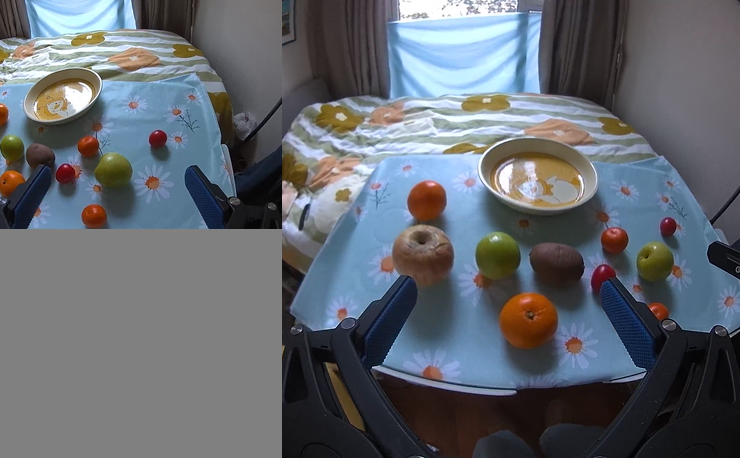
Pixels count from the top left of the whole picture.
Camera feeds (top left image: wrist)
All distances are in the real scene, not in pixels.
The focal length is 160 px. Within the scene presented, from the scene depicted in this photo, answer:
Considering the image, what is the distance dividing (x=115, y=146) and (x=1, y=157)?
0.257m

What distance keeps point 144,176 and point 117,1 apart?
5.179 feet

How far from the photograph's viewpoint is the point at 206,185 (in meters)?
0.087

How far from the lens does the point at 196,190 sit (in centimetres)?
9.7

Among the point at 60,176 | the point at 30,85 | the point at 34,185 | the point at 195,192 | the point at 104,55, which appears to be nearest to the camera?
the point at 34,185

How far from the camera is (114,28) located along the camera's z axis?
144.3 centimetres

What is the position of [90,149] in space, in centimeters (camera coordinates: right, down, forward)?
(-8.3, 5.9, 24.9)

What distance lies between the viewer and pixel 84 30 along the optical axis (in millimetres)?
1387

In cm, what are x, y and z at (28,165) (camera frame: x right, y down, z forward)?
(-21.1, 9.6, 23.4)

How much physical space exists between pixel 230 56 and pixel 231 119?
488 mm

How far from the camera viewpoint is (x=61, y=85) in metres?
0.386

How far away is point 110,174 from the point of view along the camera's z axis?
0.665 ft

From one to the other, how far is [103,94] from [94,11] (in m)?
1.369

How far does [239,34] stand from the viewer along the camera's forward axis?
2.342 ft

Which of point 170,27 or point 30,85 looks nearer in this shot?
point 30,85

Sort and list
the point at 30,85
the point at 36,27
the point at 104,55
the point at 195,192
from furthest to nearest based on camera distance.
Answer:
the point at 36,27, the point at 104,55, the point at 30,85, the point at 195,192

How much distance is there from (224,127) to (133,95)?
45.5cm

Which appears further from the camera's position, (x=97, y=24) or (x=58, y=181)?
(x=97, y=24)

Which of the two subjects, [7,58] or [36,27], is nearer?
[7,58]

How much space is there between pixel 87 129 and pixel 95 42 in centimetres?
90.0

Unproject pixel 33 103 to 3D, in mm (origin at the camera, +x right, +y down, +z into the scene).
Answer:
(-260, -30, 324)

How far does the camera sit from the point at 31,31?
1250mm

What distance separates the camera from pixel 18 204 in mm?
53
